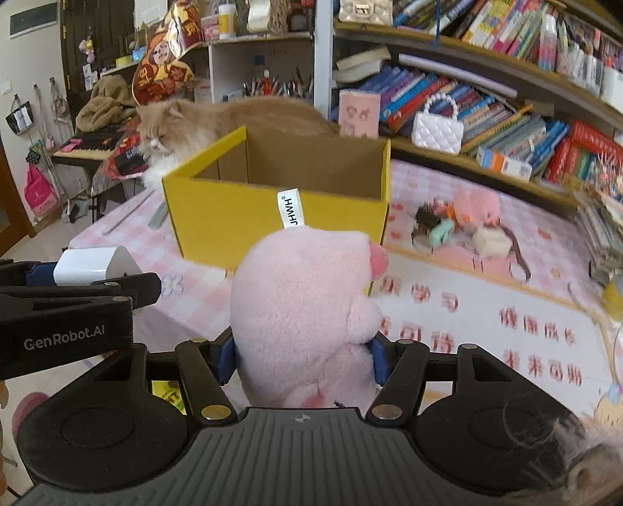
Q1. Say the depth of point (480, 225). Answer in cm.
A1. Roughly 37.4 cm.

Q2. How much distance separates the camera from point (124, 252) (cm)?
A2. 14.3 cm from the camera.

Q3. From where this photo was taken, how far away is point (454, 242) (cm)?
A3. Approximately 40.1 cm.

